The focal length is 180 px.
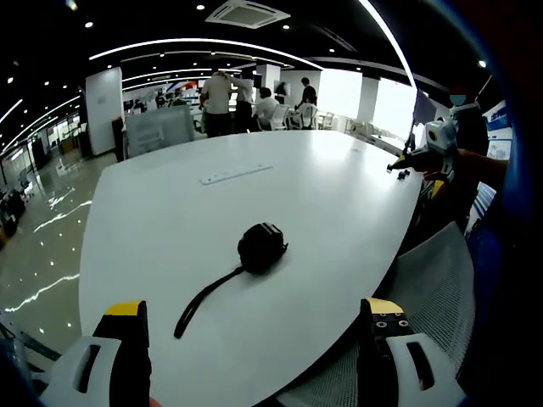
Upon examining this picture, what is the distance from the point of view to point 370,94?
3338mm

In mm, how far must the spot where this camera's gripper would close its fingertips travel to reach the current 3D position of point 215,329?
191

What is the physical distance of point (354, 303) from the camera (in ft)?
0.903

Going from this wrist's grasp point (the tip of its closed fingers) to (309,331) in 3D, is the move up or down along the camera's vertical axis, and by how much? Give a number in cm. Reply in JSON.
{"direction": "down", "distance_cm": 13.2}

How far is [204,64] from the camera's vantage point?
14.696 ft

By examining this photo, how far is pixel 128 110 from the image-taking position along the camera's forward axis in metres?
3.456

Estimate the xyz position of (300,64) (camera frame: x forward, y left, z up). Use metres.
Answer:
(4.321, -1.286, 4.964)

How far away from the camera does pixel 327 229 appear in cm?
43.3

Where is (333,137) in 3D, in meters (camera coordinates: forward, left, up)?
(1.266, -0.574, 0.609)

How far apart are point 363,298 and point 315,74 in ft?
20.852

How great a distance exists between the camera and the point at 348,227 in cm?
43.9

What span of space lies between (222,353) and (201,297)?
107mm

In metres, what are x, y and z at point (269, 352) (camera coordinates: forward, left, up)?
(0.213, -0.011, -0.208)

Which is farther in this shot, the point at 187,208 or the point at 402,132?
the point at 402,132

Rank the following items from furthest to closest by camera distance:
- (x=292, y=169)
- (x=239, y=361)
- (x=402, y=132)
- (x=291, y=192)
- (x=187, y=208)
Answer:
(x=402, y=132)
(x=292, y=169)
(x=291, y=192)
(x=187, y=208)
(x=239, y=361)

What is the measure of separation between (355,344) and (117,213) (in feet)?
2.271

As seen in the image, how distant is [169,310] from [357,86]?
5615mm

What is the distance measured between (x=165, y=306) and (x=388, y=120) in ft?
17.079

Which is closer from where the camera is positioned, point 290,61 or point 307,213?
point 307,213

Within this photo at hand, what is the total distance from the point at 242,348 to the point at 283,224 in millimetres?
297

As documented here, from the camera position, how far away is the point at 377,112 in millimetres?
3441

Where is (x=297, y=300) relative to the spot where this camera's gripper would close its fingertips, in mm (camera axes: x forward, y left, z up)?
(170, -58, -93)

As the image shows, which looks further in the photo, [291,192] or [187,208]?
[291,192]

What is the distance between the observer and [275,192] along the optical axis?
54.9 centimetres

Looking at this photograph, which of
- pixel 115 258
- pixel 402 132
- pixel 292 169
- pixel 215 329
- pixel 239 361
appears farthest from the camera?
pixel 402 132

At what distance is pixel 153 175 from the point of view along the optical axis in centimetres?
63.4

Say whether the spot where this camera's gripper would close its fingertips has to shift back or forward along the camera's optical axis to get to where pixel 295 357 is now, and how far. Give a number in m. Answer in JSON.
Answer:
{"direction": "forward", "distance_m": 0.090}
